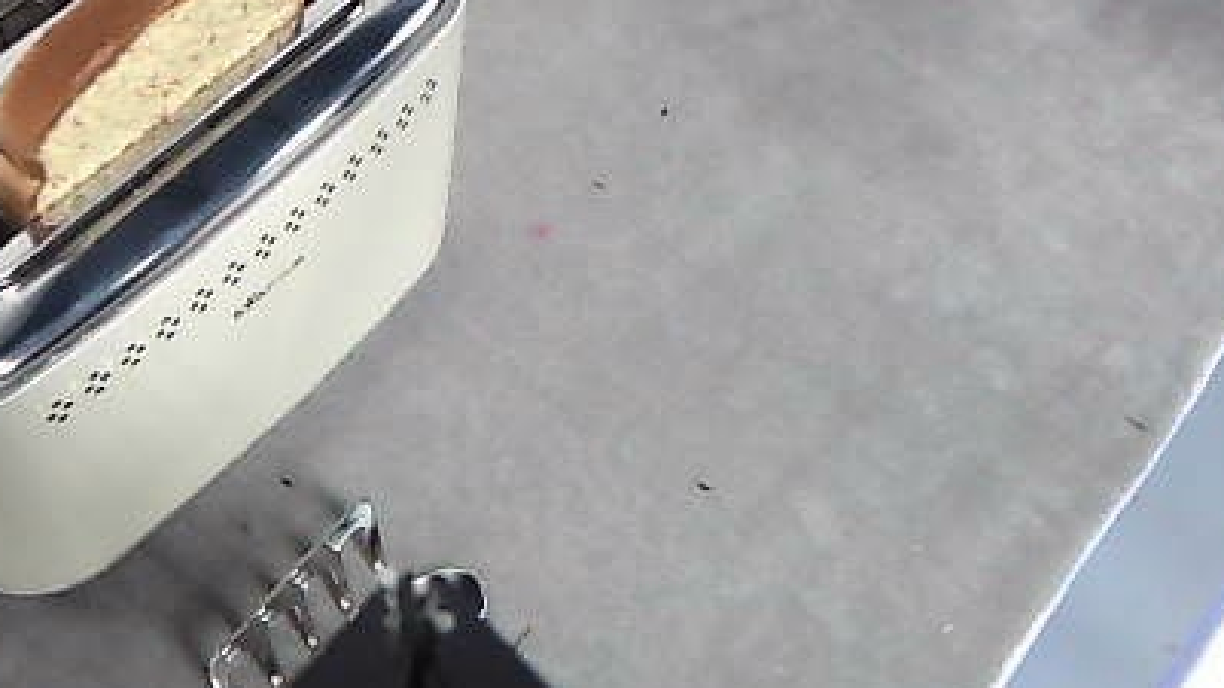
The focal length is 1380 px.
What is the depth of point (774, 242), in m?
0.61
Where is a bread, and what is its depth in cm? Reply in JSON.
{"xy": [205, 4], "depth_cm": 39.5}
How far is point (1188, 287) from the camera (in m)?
0.61
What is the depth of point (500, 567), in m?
0.54
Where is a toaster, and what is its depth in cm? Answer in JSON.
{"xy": [22, 388], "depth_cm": 37.8}
